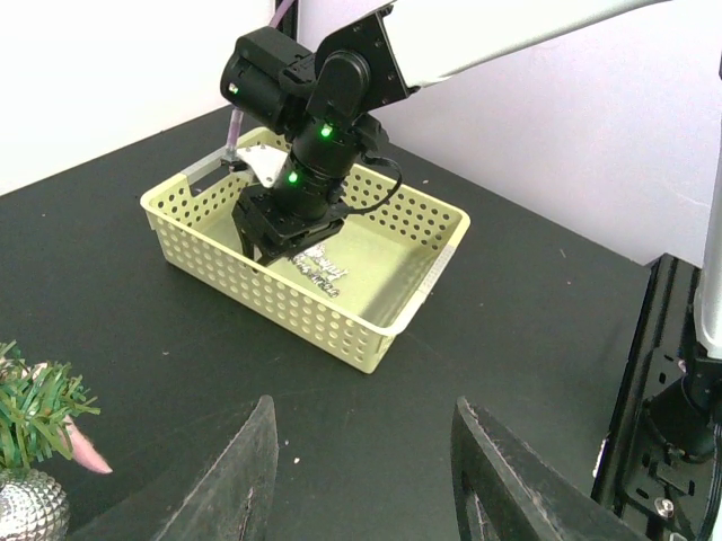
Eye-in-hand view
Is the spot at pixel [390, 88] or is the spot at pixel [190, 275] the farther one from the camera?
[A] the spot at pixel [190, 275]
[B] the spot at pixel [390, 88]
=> A
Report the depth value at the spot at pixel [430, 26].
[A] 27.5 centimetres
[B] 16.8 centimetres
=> A
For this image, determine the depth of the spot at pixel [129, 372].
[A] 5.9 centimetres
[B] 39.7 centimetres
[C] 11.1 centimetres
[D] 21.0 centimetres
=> B
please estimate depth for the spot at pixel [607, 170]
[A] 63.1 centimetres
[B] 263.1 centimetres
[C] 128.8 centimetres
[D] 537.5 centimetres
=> A
